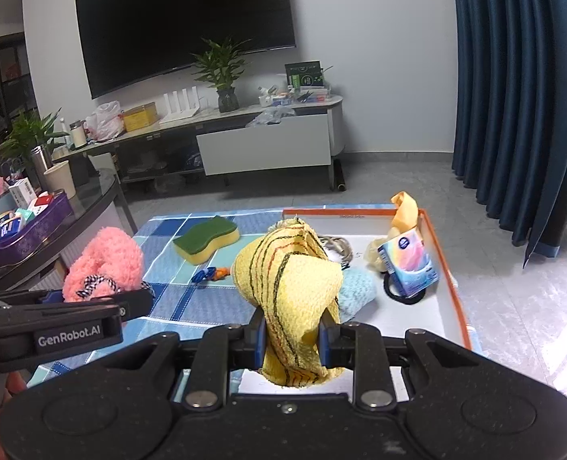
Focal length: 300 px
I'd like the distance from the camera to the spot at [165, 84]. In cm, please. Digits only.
155.4
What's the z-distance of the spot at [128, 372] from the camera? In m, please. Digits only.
0.061
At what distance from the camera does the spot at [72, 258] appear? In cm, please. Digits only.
62.3
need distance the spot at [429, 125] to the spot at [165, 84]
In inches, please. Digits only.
61.8
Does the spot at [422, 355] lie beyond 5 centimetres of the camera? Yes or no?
Yes
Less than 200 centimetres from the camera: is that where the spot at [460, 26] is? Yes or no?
Yes
